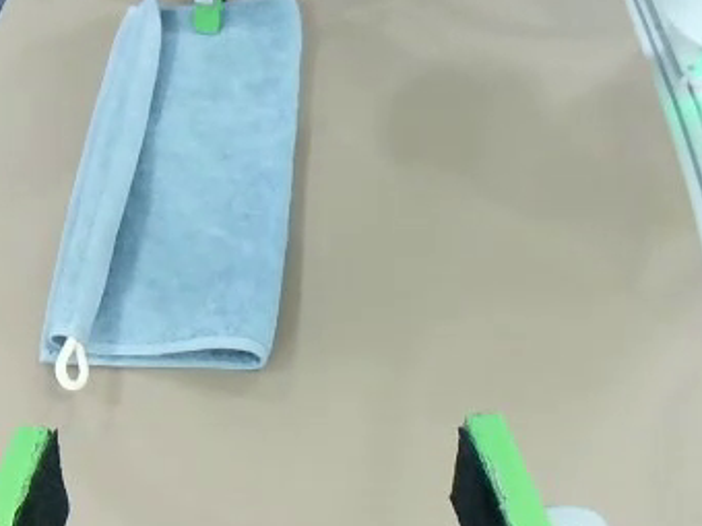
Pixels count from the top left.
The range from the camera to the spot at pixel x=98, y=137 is 53.6cm.
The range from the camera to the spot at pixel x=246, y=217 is 50.2cm.
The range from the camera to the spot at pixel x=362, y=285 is 48.7cm.
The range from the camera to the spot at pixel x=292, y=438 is 42.9cm.
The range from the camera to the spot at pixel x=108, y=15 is 62.5cm.
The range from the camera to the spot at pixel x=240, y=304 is 46.6cm.
